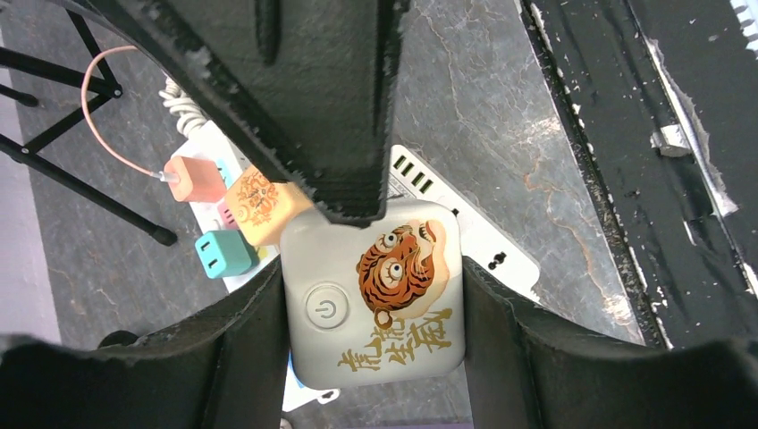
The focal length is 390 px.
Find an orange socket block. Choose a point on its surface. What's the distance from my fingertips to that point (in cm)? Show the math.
Where the fingertips would meet: pixel (380, 264), depth ~ 14.9 cm
Orange socket block: pixel (201, 188), depth ~ 36.9 cm
Ahead = object depth - fingertip depth = 36.9 - 14.9 = 22.0 cm
Right of the fingertips ~ -17.4 cm
Down from the fingertips ~ -4.5 cm
Straight-line distance = sqrt(ahead**2 + right**2 + down**2) = sqrt(22.0**2 + (-17.4)**2 + (-4.5)**2) = 28.4 cm
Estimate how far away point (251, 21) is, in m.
0.063
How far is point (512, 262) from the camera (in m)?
0.292
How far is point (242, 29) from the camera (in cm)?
6.3
